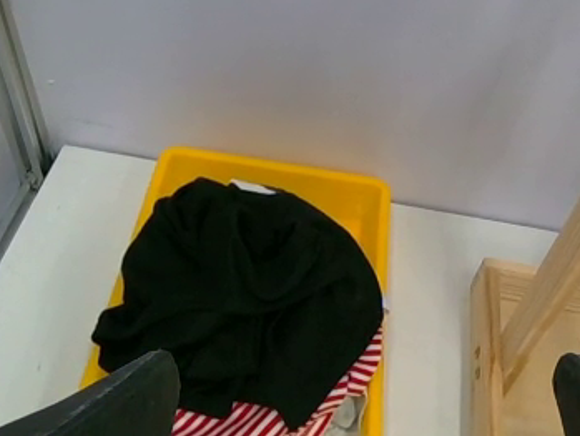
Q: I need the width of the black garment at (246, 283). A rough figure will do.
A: 20 cm.
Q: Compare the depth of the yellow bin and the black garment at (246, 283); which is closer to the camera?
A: The black garment.
